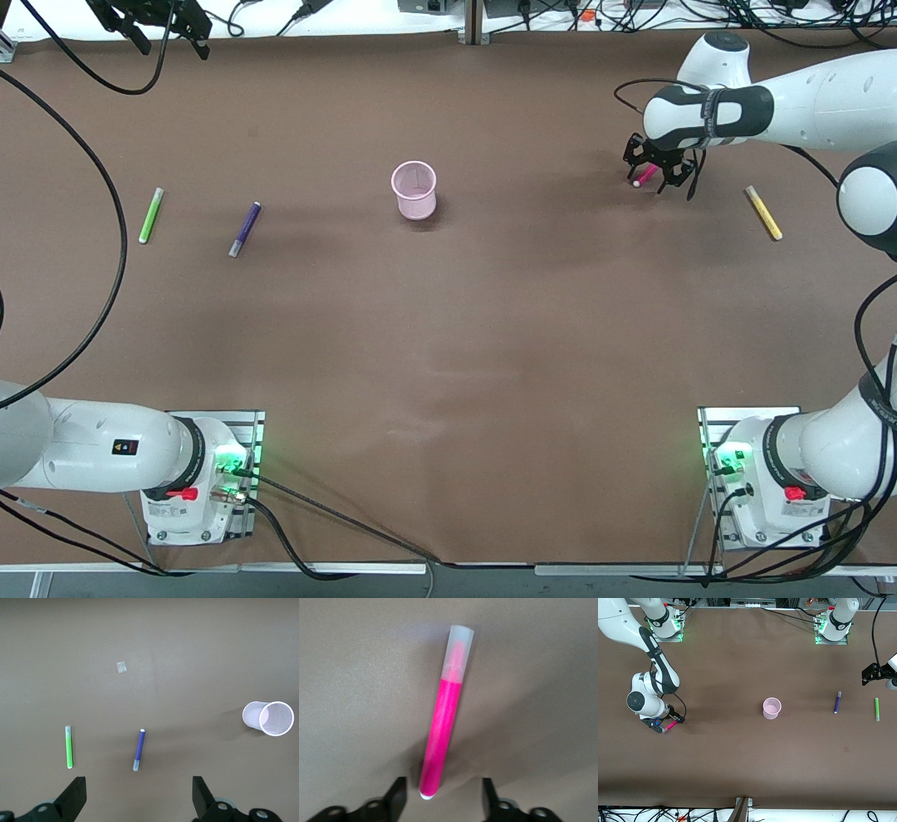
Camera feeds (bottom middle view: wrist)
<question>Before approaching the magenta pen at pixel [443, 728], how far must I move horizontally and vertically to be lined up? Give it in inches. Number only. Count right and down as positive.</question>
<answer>(0, -2)</answer>
